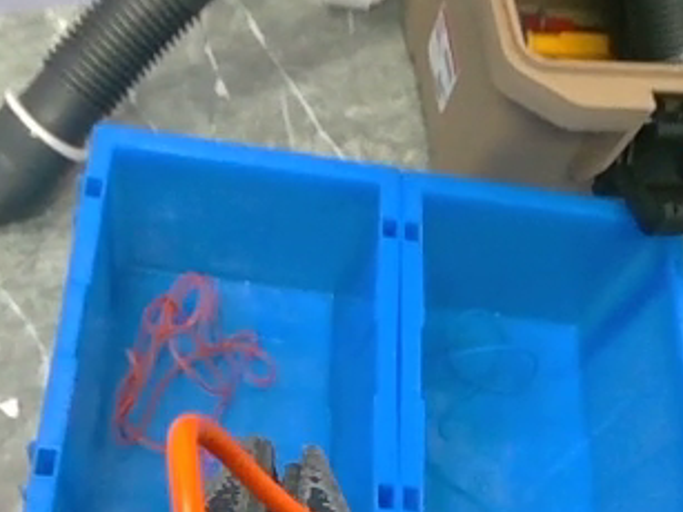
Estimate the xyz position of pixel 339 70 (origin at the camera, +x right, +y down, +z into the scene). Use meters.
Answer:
(-0.002, -0.124, 0.668)

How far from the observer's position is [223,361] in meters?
0.53

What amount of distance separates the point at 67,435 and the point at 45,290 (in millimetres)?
163

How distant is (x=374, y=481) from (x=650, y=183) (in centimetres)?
21.3

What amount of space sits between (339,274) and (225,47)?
0.655 ft

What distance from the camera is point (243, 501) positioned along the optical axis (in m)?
0.11

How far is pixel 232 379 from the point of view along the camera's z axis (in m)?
0.53

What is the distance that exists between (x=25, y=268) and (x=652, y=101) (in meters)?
0.34

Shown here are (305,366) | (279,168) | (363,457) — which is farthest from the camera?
(305,366)

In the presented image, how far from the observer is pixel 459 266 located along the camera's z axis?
0.54 metres

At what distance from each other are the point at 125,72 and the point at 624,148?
0.863 feet

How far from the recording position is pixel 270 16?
2.233 feet

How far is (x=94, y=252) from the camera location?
0.43m

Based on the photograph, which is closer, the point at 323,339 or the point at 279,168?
the point at 279,168

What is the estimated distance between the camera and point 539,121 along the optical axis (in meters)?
0.49

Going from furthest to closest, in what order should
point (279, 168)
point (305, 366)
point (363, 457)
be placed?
point (305, 366), point (279, 168), point (363, 457)

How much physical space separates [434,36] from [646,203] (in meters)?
0.21

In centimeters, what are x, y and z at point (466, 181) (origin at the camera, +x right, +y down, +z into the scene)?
(6.3, -3.7, 49.5)

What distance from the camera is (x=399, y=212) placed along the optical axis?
47.6 cm

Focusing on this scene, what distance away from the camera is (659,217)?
0.46m

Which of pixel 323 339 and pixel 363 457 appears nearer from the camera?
pixel 363 457

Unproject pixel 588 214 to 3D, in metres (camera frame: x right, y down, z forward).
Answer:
(0.127, -0.020, 0.500)
